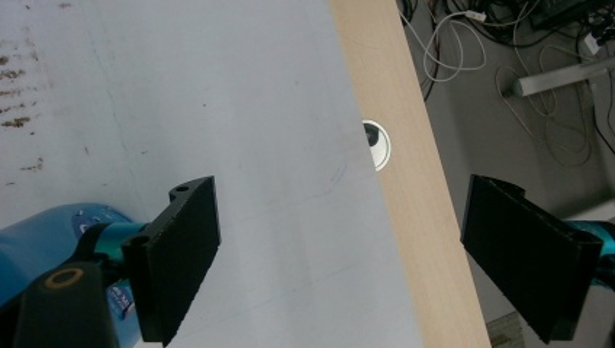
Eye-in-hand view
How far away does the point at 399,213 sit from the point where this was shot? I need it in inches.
12.8 inches
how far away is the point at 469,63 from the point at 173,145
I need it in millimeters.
1139 millimeters
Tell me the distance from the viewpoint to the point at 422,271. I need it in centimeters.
32.4 centimeters
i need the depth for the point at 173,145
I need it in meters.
0.252 meters
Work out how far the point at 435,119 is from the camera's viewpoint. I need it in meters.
1.036 meters
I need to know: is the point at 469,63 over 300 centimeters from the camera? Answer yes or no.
No
